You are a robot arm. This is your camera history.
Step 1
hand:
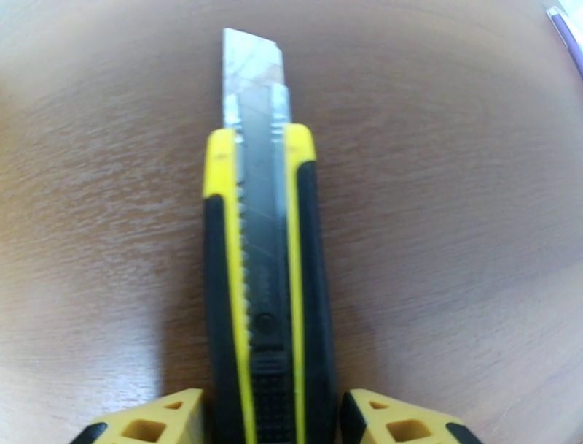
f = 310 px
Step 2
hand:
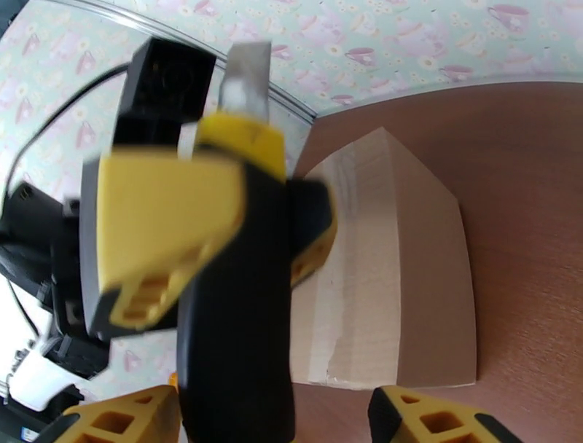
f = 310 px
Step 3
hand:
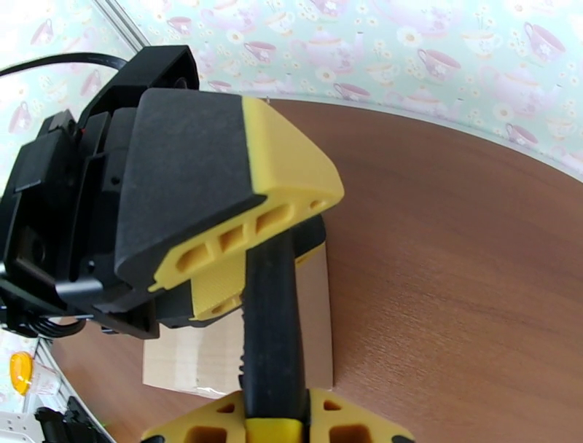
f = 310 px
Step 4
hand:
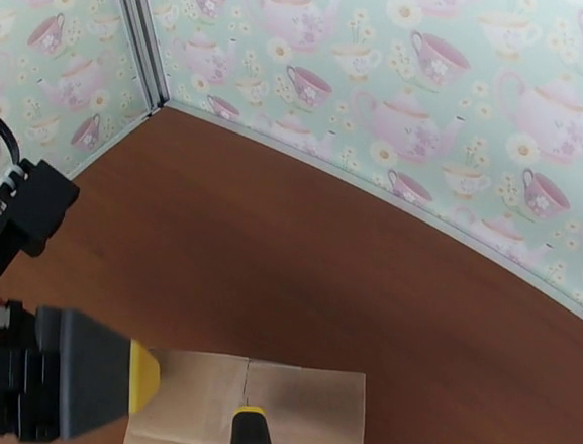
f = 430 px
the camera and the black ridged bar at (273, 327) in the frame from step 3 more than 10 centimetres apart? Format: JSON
{"result": false}
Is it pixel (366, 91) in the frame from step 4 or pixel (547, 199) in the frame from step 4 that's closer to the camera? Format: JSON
{"result": "pixel (547, 199) in the frame from step 4"}
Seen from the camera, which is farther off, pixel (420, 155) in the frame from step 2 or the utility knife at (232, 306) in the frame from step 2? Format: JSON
{"result": "pixel (420, 155) in the frame from step 2"}
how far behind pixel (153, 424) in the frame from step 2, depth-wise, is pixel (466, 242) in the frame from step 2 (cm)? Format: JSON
{"result_cm": 25.2}
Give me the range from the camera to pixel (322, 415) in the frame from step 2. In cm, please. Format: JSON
{"result_cm": 40.7}
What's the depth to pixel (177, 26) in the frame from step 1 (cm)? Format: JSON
{"result_cm": 8.5}
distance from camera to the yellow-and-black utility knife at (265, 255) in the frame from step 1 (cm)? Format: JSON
{"result_cm": 7.9}
